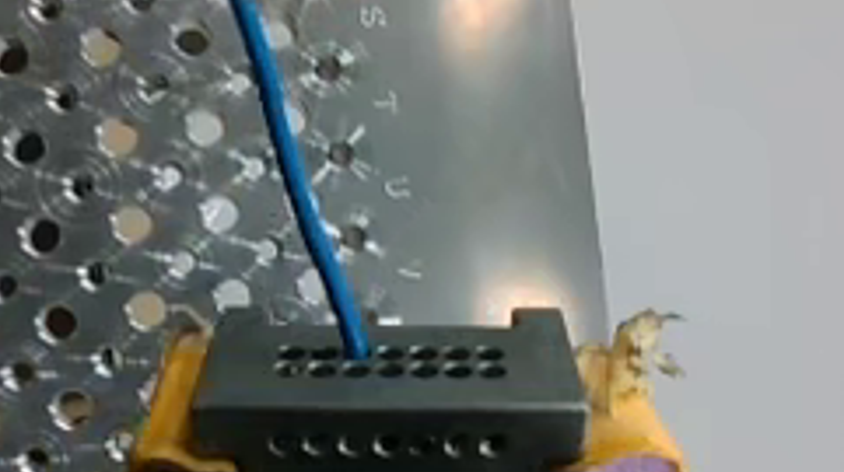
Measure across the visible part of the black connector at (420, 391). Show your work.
True size ≈ 4.1 cm
Edge pixels: (197, 391), (583, 391)
Size in pixels = 583 − 197 = 386 px
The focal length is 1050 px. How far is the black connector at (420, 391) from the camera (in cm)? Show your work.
Depth = focal length × true size / size in pixels = 1050 × 4.1 / 386 = 11.2 cm
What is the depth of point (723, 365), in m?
0.277
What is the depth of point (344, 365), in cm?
11.5
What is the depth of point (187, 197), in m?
0.244
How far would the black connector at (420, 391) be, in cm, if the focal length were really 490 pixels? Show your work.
Depth = focal length × true size / size in pixels = 490 × 4.1 / 386 = 5.2 cm
